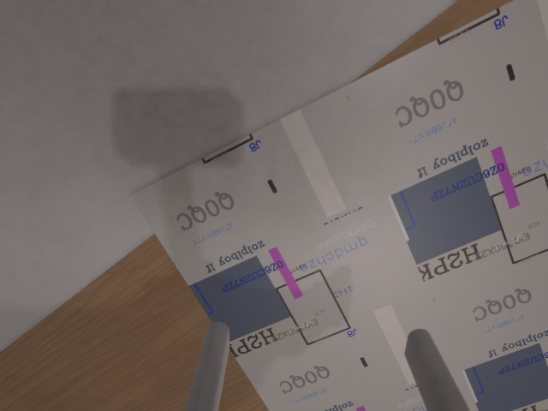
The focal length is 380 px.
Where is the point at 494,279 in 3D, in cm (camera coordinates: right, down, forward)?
(11.5, 3.9, 19.7)

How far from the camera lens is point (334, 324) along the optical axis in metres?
0.208

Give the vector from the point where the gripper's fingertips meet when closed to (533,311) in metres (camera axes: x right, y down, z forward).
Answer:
(0.124, 0.010, 0.072)

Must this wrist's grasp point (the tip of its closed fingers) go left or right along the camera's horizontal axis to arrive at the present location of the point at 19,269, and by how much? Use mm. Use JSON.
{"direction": "left", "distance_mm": 152}

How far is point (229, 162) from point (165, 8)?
0.071 metres

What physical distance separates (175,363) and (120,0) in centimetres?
18.8

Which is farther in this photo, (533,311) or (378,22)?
(533,311)

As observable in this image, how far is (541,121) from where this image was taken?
0.170 meters

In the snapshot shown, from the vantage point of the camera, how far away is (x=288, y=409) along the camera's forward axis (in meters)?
0.228

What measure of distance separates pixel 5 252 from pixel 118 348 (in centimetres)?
8.0

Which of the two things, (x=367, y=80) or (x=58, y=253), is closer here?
(x=367, y=80)

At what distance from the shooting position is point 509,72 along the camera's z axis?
0.538 ft

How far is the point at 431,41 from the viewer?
0.528 ft

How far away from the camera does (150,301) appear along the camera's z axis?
0.675 feet

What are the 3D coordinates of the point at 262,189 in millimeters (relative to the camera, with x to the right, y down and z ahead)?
(-6, -8, 184)

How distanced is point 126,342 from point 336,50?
7.48 inches

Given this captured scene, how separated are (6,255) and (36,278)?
0.019 metres

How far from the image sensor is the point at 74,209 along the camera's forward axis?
19.0cm

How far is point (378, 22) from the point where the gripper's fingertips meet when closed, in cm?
13.1

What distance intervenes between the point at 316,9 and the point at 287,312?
0.488ft

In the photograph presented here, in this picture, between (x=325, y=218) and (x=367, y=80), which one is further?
(x=325, y=218)

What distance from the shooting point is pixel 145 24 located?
162mm

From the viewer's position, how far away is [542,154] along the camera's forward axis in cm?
17.5

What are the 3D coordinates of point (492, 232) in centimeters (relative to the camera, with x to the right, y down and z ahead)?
(10.9, 1.3, 18.8)
